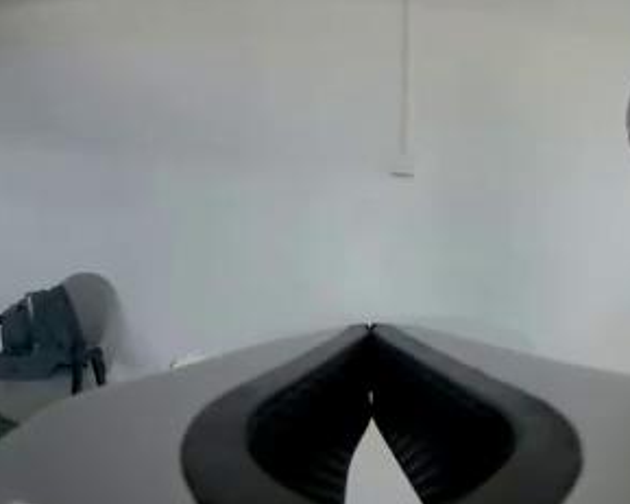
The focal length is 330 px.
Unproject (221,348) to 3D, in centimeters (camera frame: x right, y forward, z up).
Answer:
(-36.0, 130.0, -37.3)

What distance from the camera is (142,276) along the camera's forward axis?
1.297 meters

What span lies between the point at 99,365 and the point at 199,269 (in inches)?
18.97

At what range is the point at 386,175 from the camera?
1.188 metres

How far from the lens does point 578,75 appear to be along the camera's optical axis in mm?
1072

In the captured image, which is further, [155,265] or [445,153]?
[155,265]

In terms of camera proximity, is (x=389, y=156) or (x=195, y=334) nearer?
(x=389, y=156)

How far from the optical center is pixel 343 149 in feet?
3.903

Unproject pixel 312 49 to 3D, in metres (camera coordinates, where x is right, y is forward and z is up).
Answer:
(-0.033, 1.156, 0.801)

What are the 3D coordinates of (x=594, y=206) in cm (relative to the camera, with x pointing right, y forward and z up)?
(122.7, 113.8, 14.3)

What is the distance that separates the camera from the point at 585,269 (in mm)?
1171

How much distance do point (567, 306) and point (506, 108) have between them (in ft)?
2.997

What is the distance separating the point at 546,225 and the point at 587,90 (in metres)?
0.713

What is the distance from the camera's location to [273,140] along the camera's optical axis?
1206mm

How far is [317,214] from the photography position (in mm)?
1222

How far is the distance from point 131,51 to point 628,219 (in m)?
2.421

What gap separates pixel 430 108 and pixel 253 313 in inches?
41.24

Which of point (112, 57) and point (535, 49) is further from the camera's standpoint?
point (112, 57)

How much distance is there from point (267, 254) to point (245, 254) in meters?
0.082

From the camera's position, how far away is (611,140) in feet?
3.594

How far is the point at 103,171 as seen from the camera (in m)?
1.269
